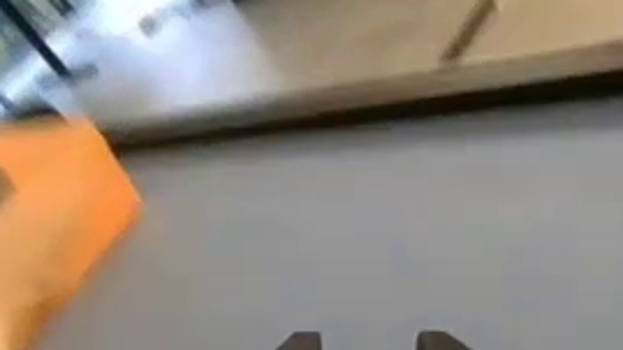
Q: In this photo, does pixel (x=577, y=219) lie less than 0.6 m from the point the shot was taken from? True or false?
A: True
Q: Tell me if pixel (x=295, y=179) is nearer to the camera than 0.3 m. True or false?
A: False
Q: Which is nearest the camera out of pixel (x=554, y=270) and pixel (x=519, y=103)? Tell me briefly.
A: Of the two, pixel (x=554, y=270) and pixel (x=519, y=103), the one nearest the camera is pixel (x=554, y=270).
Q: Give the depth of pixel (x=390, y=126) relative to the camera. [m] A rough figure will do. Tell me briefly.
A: The camera is separated from pixel (x=390, y=126) by 0.40 m.
